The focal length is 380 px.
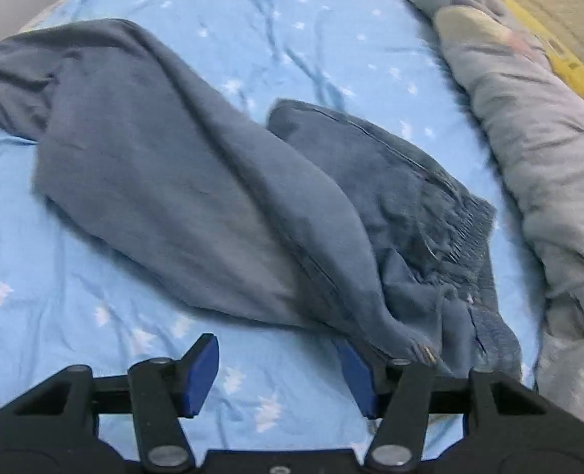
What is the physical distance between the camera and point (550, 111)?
552 mm

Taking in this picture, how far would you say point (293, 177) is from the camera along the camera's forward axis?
37.7cm

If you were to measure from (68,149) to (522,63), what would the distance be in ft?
2.56

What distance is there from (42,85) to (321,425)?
0.54 metres

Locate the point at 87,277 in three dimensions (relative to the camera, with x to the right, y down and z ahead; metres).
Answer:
(-0.206, 0.039, 0.341)

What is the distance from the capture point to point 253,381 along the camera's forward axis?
1.165 ft

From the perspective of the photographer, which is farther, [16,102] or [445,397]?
[16,102]

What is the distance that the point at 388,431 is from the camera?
0.214 feet

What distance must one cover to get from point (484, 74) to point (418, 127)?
8.25 inches

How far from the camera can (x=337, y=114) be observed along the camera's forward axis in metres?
0.45

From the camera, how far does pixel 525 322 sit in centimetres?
52.1

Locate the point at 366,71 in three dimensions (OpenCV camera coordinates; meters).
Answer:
(0.139, -0.306, 0.644)

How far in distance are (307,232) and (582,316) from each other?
0.47 metres

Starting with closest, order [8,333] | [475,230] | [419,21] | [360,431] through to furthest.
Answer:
1. [8,333]
2. [360,431]
3. [475,230]
4. [419,21]

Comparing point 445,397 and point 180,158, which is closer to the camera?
point 445,397

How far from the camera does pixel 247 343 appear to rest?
1.218 feet

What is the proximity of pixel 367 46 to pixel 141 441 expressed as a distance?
2.576 feet

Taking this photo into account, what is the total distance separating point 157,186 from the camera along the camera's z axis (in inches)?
14.07

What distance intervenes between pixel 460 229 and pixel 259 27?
48.1 cm

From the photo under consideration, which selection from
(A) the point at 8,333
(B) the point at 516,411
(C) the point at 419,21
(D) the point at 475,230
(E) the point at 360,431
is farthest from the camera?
(C) the point at 419,21

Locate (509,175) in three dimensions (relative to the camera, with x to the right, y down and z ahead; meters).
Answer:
(0.397, -0.115, 0.603)

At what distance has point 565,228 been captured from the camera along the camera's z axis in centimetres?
47.5

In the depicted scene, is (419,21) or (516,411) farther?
(419,21)
